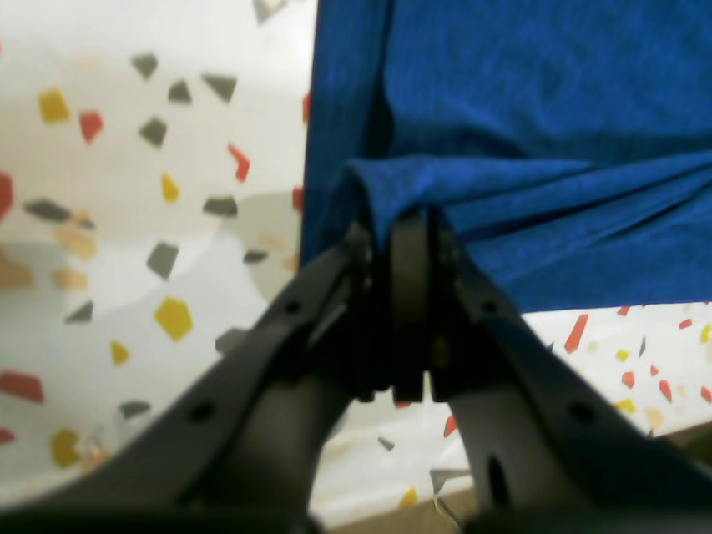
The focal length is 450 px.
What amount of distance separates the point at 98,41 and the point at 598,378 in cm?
25.1

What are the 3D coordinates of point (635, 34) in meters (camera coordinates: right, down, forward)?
(0.117, -0.098, 0.179)

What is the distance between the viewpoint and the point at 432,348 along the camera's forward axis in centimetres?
9.9

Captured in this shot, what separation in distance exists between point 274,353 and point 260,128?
9.8cm

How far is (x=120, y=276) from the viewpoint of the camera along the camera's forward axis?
6.01 inches

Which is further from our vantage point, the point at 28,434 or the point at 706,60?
the point at 706,60

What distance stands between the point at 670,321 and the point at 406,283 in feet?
0.709

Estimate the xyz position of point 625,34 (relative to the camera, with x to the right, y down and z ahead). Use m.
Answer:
(0.112, -0.097, 0.178)

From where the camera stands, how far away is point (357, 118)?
0.159m

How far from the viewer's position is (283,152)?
0.510 ft

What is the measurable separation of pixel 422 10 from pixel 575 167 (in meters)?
0.082

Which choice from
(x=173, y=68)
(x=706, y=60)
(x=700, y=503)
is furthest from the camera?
(x=706, y=60)

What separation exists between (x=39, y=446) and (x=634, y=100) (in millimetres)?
264

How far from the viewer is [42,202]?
0.141 m

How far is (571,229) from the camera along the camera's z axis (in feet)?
0.557

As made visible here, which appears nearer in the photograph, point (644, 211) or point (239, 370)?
point (239, 370)

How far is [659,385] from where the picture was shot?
0.239 meters

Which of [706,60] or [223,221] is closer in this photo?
[223,221]

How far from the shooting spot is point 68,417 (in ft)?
0.525

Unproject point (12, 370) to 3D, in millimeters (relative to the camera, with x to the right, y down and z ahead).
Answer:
(-107, 32, 151)

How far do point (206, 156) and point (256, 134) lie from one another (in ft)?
0.057

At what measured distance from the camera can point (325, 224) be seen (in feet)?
0.526

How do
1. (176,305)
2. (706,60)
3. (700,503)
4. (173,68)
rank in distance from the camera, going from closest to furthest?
(700,503)
(173,68)
(176,305)
(706,60)
